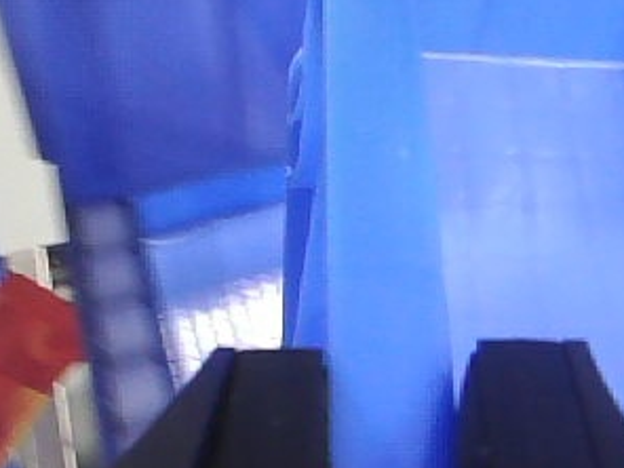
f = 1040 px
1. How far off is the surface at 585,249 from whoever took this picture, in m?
The surface at 585,249 sits about 0.335 metres away.
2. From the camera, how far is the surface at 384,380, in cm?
It's about 11.5 centimetres away.
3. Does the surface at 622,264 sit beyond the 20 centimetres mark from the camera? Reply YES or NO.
YES
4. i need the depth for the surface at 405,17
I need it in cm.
17.3 centimetres.
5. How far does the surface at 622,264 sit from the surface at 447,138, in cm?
8.1 centimetres
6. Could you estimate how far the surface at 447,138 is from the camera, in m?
Its depth is about 0.377 metres.
